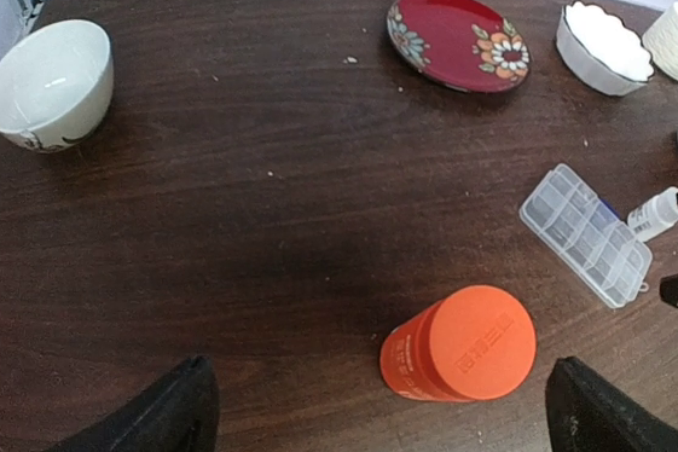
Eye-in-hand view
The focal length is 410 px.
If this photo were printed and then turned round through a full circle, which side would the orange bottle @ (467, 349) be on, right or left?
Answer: right
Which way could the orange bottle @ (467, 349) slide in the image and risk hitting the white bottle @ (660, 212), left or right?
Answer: right
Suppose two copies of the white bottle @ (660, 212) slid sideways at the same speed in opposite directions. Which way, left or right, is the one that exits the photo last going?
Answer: left
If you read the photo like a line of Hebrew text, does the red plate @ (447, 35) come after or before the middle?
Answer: before
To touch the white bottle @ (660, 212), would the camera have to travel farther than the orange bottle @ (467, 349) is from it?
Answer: yes
